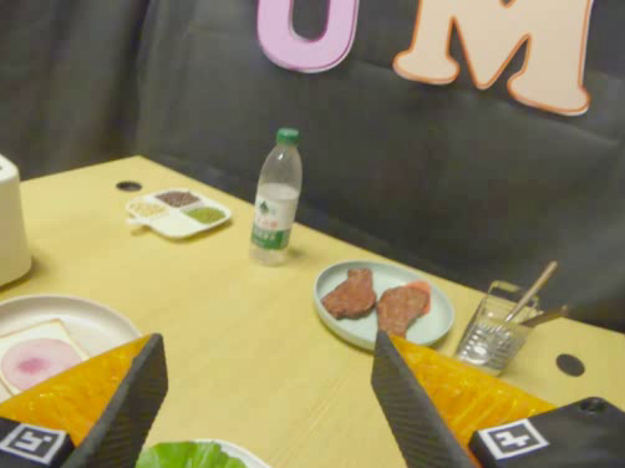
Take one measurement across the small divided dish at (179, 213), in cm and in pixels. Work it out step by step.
Actual size ~ 18.4 cm
Edge pixels: (128, 214), (230, 214)
Size in pixels = 230 - 128 = 102 px
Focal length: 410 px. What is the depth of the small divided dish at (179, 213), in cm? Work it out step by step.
Distance = focal length * actual size / size in pixels = 410 * 18.4 / 102 = 74.0 cm
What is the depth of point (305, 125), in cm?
84.5
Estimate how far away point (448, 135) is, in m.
0.68
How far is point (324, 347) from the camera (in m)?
0.46
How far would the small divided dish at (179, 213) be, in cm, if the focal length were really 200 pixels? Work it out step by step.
Distance = focal length * actual size / size in pixels = 200 * 18.4 / 102 = 36.1 cm
